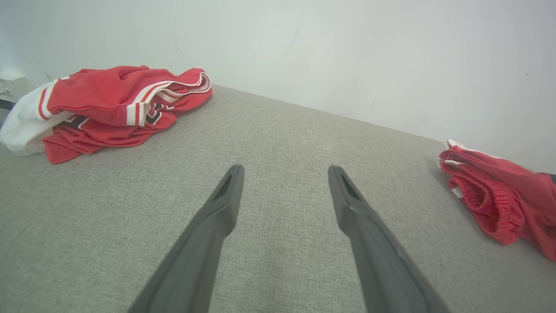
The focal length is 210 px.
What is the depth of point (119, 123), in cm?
21.0
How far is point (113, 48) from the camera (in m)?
0.58
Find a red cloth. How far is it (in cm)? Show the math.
Pixel: (126, 100)
Opposite edges: (116, 67), (134, 145)
Size in the image = sqrt((134 - 116)^2 + (145 - 67)^2) = 80 px
Actual size ≈ 8.6 cm
Depth = focal length * actual size / size in the image = 210 * 8.6 / 80 = 22.6 cm
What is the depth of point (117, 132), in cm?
21.6
